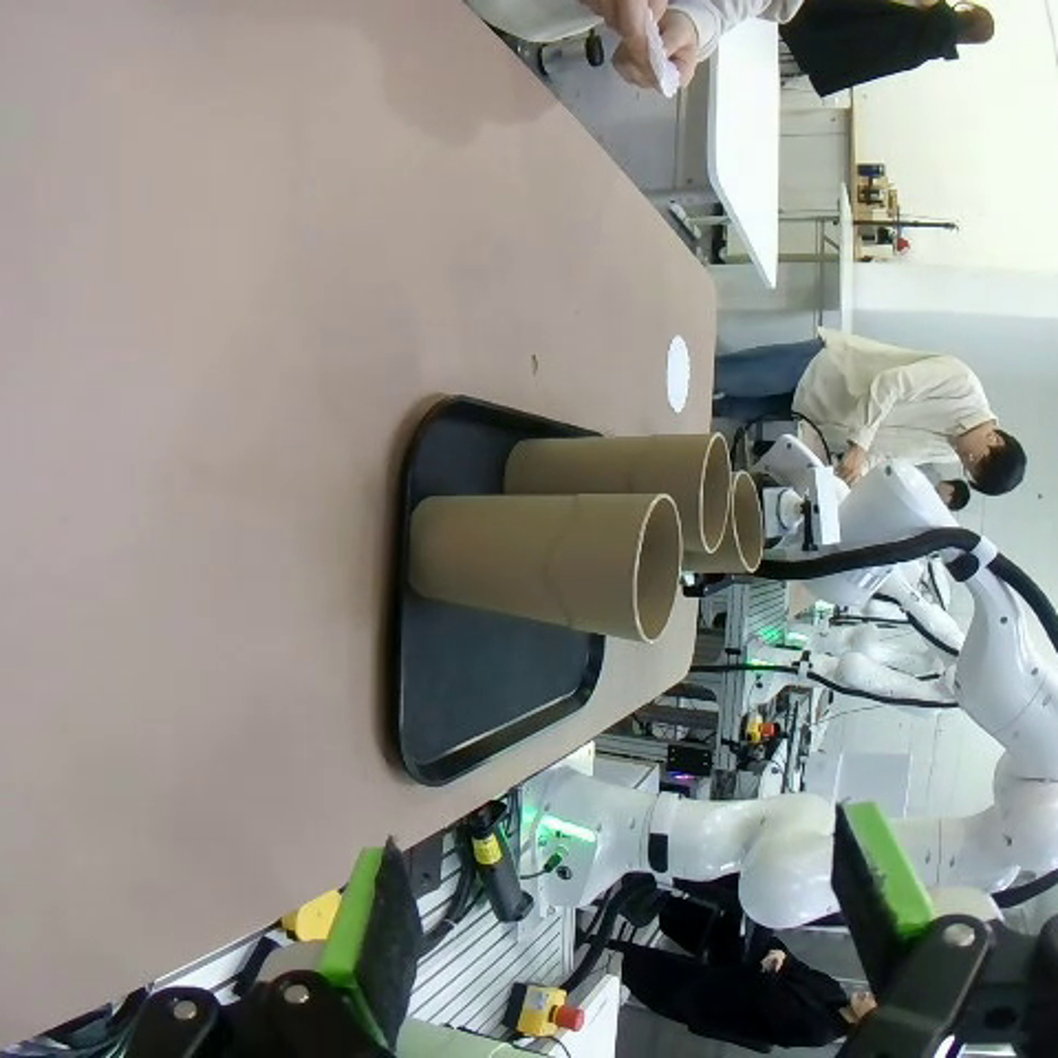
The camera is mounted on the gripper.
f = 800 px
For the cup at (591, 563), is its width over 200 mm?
No.
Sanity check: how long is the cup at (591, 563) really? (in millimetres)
167 mm.
